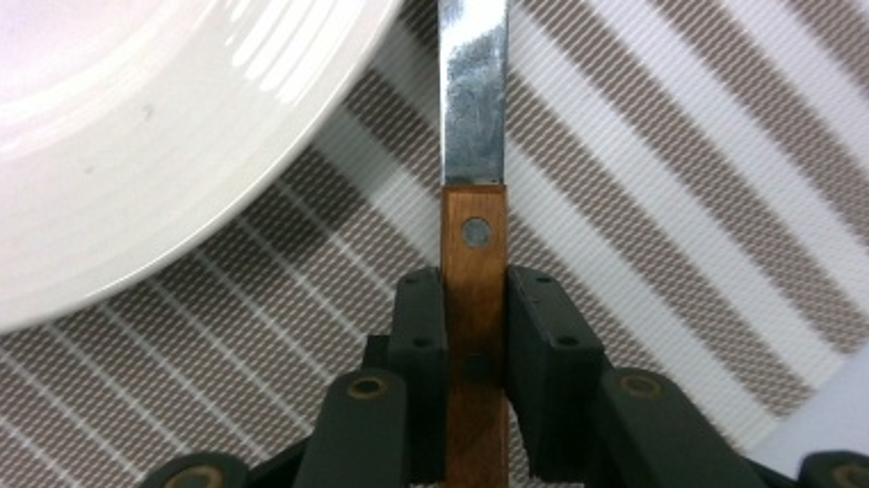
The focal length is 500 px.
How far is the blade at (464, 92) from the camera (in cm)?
9.4
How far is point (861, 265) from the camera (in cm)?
12.3
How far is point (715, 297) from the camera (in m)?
0.123
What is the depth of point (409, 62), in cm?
11.6
